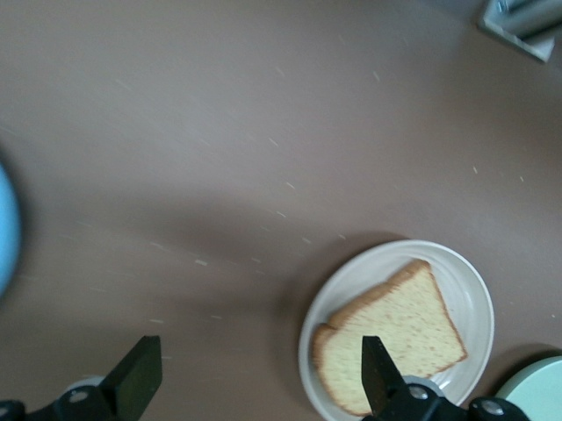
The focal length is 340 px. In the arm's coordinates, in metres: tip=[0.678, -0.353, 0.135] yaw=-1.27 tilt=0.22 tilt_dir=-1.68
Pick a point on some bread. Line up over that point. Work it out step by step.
Bread: pixel (396, 333)
Where the gripper would land: (239, 256)
Error right in the picture ≈ 0.141 m
Error up in the picture ≈ -0.079 m
Picture right, in the arm's axes = (cos(yaw), sin(yaw)) = (cos(-1.27), sin(-1.27)) = (0.296, -0.955)
Picture up, in the arm's axes = (-sin(yaw), cos(yaw)) = (0.955, 0.296)
Move = error right × picture right + error up × picture up = 0.141 × (0.296, -0.955) + (-0.079) × (0.955, 0.296) = (-0.034, -0.158) m
Goal = tip + move = (0.678, -0.353) + (-0.034, -0.158) = (0.644, -0.511) m
Distance to move = √((-0.034)² + (-0.158)²) = 0.162 m
Lined up already (within 0.02 m)? 0.162 ≥ 0.02, so no
